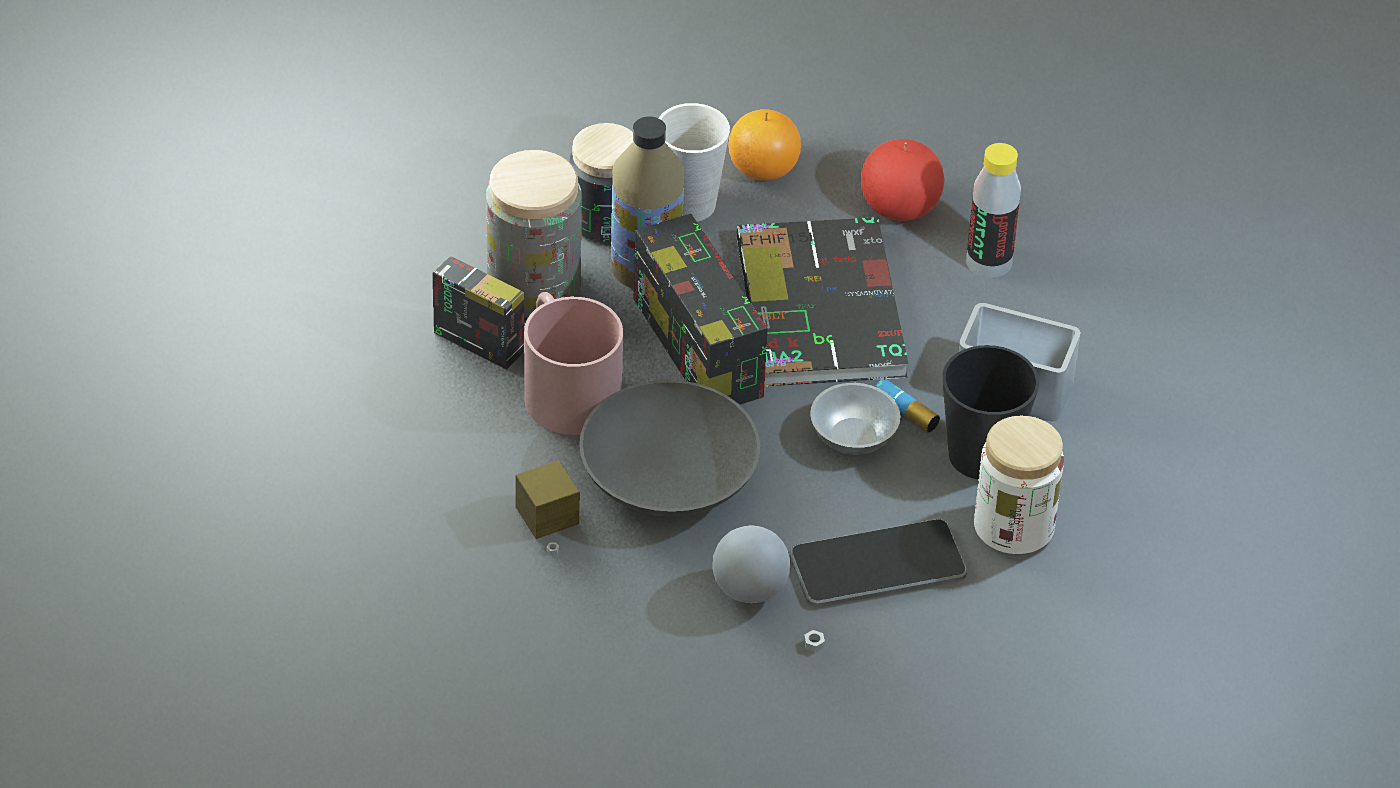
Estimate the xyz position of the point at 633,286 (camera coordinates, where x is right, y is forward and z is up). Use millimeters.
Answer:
(-62, 3713, 100)

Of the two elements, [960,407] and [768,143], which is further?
[768,143]

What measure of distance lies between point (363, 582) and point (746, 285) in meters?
0.49

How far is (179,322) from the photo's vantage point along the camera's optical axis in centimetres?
366.8

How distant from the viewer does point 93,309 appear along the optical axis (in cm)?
367.7

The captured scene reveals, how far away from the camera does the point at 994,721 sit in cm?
336.6

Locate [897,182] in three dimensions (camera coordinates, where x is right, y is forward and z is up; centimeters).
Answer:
(18.4, 373.8, 19.7)

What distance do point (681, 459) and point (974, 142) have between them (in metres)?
0.52

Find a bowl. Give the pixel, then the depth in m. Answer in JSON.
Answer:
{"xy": [669, 447], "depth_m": 3.570}

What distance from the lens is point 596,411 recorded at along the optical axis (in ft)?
11.66

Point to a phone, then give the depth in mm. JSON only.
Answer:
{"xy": [877, 562], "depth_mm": 3476}

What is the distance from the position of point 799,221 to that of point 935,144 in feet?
0.57

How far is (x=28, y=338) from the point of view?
11.969 feet

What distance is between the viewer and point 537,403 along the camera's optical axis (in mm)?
3573

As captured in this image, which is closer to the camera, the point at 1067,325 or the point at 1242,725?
the point at 1242,725

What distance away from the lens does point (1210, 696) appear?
339.2cm

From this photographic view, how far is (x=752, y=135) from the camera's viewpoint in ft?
12.40

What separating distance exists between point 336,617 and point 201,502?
0.18m
